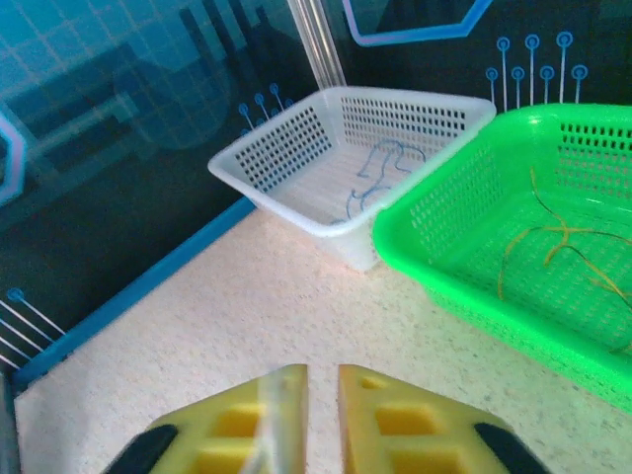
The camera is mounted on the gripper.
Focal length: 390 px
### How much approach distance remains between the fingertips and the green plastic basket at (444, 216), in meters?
Approximately 0.304 m.

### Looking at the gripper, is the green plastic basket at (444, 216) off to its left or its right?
Right, as far as I can tell.

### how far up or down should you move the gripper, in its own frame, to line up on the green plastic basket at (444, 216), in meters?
Shift 0.083 m down.

